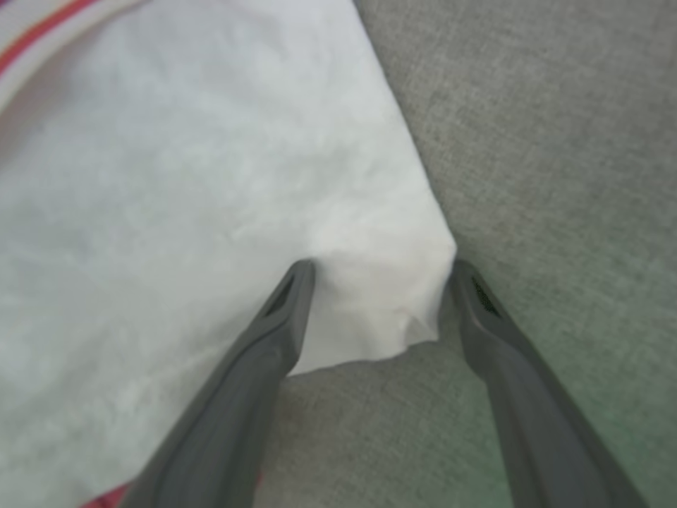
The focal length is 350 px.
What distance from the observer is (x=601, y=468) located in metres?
0.050

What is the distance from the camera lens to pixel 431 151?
0.350 ft

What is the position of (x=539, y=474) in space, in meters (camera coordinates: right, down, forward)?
(0.034, 0.037, 0.053)

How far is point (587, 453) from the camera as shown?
52 millimetres

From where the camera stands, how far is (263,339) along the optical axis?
0.079m

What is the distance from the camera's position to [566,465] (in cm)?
5.2

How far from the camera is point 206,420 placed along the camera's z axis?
6.4cm

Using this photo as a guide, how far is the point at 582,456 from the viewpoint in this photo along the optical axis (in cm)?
5.2

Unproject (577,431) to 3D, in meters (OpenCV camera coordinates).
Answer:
(0.042, 0.031, 0.055)

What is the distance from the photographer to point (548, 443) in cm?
5.6

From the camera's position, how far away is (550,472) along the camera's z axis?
53mm
